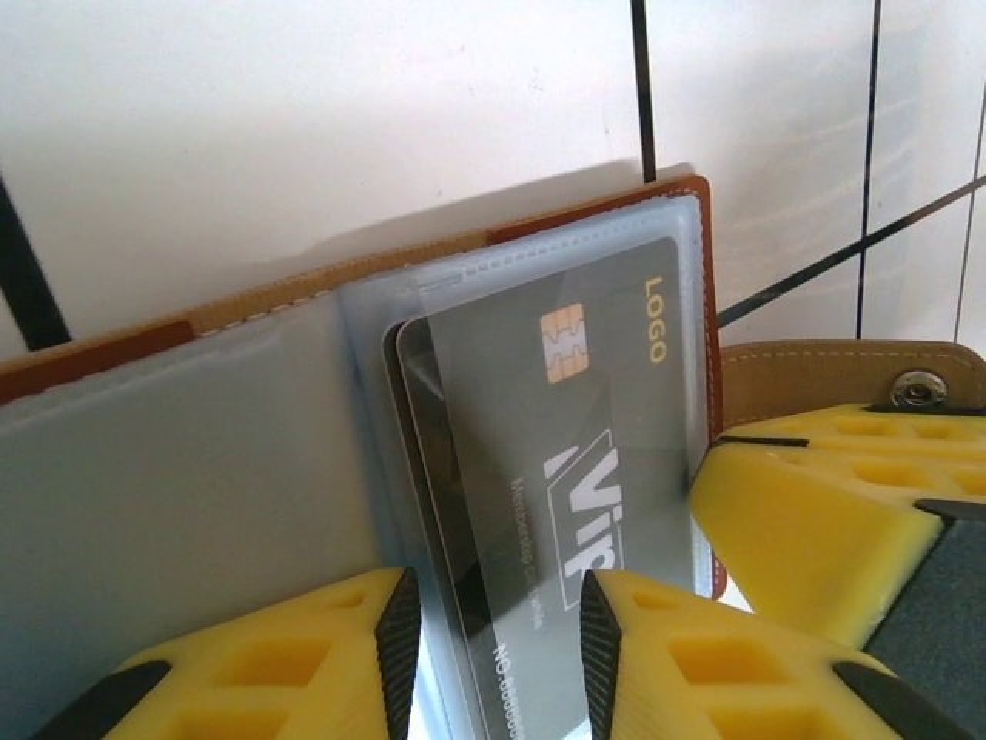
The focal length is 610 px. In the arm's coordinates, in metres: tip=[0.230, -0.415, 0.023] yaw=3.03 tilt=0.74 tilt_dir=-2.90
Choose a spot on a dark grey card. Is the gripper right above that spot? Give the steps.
Dark grey card: pixel (570, 447)
Where the gripper would land: (494, 592)
Error right in the picture ≈ 0.015 m
Error up in the picture ≈ 0.021 m
Picture right, in the arm's axes = (cos(yaw), sin(yaw)) = (cos(3.03), sin(3.03)) = (-0.994, 0.111)
Picture up, in the arm's axes = (-sin(yaw), cos(yaw)) = (-0.111, -0.994)
Move = error right * picture right + error up * picture up = 0.015 * (-0.994, 0.111) + 0.021 * (-0.111, -0.994) = (-0.017, -0.019) m
Target = tip + move = (0.230, -0.415) + (-0.017, -0.019) = (0.213, -0.434) m
Distance to move = sqrt((-0.017)^2 + (-0.019)^2) = 0.025 m
Lined up (within 0.02 m)? 0.025 >= 0.02, so no
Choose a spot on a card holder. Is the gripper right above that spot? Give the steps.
Card holder: pixel (185, 463)
Where the gripper would land: (494, 592)
Error right in the picture ≈ -0.039 m
Error up in the picture ≈ 0.029 m
Picture right, in the arm's axes = (cos(yaw), sin(yaw)) = (cos(3.03), sin(3.03)) = (-0.994, 0.111)
Picture up, in the arm's axes = (-sin(yaw), cos(yaw)) = (-0.111, -0.994)
Move = error right * picture right + error up * picture up = -0.039 * (-0.994, 0.111) + 0.029 * (-0.111, -0.994) = (0.036, -0.033) m
Target = tip + move = (0.230, -0.415) + (0.036, -0.033) = (0.266, -0.448) m
Distance to move = sqrt(0.036^2 + (-0.033)^2) = 0.049 m
Lined up (within 0.02 m)? 0.049 >= 0.02, so no
